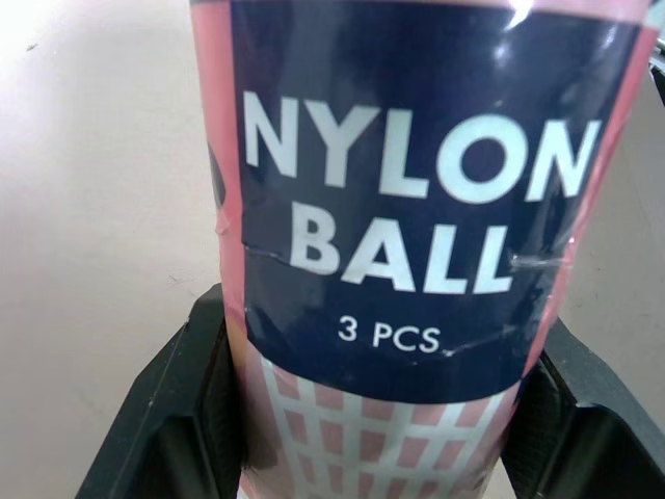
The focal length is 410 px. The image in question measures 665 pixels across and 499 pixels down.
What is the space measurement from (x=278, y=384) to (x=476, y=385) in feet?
0.095

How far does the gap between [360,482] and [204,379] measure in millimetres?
29

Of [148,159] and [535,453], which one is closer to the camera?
[535,453]

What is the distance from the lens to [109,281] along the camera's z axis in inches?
5.05

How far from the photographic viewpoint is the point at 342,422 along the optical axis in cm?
6.0

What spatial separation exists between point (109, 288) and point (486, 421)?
0.377 ft

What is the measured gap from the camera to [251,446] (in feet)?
0.234

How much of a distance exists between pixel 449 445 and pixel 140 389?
48 millimetres

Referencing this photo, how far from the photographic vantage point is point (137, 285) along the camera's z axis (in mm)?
128

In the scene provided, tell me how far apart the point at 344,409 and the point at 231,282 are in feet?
0.083

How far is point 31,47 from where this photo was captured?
0.160m

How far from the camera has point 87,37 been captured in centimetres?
16.4

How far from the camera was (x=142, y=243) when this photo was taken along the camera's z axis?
0.439ft

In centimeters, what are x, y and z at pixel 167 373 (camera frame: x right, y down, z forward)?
(-2.5, 1.9, 6.3)

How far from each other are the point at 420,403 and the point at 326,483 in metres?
0.022

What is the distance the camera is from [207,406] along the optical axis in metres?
0.061

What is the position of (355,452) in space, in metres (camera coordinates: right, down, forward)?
(0.004, 0.031, 0.061)

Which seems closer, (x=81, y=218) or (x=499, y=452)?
(x=499, y=452)

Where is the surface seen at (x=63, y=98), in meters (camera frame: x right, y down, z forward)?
(-0.101, -0.057, 0.153)

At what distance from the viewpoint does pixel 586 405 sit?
5.8 cm
